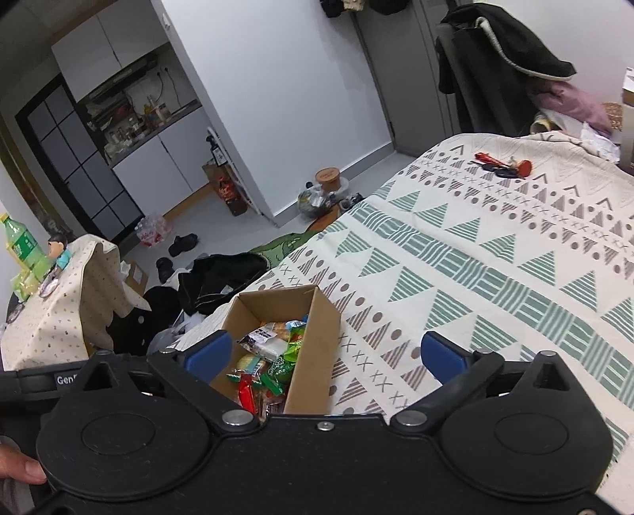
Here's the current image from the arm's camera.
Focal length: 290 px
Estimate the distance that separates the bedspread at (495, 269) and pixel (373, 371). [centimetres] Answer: ~24.4 centimetres
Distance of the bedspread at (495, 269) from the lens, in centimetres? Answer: ~40.7 centimetres
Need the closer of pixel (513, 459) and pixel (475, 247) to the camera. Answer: pixel (513, 459)
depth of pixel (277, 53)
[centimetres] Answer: ~117.3 centimetres
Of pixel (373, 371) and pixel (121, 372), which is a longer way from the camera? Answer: pixel (373, 371)
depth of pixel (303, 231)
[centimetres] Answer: ~148.7 centimetres
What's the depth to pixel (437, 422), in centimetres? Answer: ~5.4 centimetres
